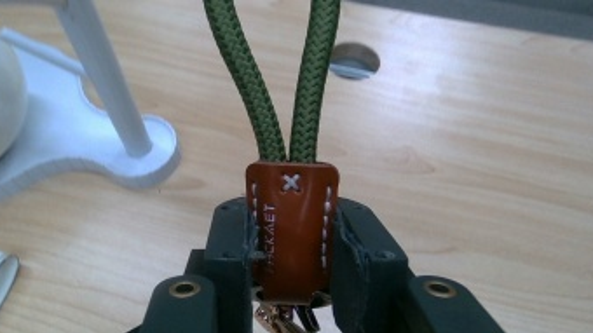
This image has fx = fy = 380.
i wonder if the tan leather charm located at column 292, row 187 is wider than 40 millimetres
no
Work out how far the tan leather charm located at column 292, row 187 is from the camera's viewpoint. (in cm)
8.7 centimetres
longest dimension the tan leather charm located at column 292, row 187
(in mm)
34 millimetres
